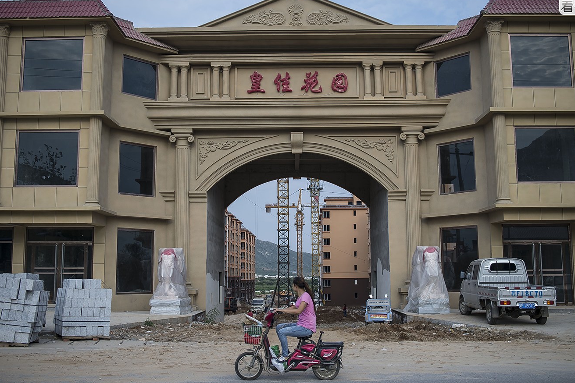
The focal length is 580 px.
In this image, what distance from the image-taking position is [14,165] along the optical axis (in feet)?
62.2

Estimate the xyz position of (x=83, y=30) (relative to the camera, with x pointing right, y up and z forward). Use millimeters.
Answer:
(-6854, 5421, 19419)

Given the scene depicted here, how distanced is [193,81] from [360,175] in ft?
30.0

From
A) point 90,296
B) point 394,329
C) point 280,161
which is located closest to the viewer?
point 90,296

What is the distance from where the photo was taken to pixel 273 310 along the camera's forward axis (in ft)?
25.7

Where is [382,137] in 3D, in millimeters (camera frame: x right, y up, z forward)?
(3492, 1971, 21133)

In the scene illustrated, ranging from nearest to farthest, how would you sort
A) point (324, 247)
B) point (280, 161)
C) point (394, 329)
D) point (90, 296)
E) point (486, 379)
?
1. point (486, 379)
2. point (90, 296)
3. point (394, 329)
4. point (280, 161)
5. point (324, 247)

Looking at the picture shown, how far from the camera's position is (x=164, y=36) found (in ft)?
68.6

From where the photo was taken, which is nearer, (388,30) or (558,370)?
(558,370)

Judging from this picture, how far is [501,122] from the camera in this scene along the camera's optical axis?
61.4ft

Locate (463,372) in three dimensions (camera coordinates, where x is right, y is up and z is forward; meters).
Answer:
(2.59, -2.66, 8.46)

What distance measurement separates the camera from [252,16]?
826 inches

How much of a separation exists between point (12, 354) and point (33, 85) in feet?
38.1

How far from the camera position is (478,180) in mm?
19916

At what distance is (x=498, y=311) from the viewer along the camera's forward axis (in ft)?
46.1

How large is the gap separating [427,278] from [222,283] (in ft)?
34.3

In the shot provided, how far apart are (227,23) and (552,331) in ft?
48.3

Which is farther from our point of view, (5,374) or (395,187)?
(395,187)

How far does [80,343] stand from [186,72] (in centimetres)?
1205

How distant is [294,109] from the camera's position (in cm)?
2079

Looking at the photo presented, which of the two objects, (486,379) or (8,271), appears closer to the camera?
(486,379)

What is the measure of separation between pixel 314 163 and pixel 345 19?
7.04m

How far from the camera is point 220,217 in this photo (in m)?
25.2
